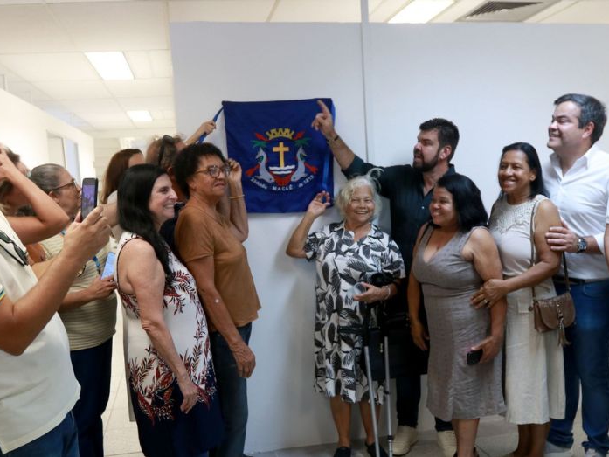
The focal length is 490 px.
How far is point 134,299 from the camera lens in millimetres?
1750

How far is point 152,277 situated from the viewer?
172cm

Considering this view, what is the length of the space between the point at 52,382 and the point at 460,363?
171cm

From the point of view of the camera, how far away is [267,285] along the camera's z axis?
9.38 ft

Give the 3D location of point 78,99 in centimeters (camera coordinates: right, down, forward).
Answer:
(-367, -210, 800)

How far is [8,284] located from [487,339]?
1.92 metres

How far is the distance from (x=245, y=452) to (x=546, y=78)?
2928 millimetres

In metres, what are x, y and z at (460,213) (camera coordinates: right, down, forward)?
(0.73, -0.07, 2.27)

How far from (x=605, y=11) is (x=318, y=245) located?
5.09 m

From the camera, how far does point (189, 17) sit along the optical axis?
4.66 m

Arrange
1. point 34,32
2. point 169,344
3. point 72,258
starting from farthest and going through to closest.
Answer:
point 34,32 → point 169,344 → point 72,258

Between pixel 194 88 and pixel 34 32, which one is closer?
pixel 194 88

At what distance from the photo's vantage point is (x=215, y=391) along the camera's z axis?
1.96 metres

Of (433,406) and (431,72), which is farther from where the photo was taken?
(431,72)

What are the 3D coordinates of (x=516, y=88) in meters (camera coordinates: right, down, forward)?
(1.32, -0.87, 3.01)

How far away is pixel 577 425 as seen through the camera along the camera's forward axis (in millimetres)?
2975

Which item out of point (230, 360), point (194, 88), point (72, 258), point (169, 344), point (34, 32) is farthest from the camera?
point (34, 32)

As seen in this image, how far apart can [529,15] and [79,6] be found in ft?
15.7

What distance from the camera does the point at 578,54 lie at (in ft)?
9.98

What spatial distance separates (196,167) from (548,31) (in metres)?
2.34

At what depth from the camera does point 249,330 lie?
7.94 ft

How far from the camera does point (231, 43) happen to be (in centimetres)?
270

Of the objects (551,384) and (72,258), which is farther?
(551,384)
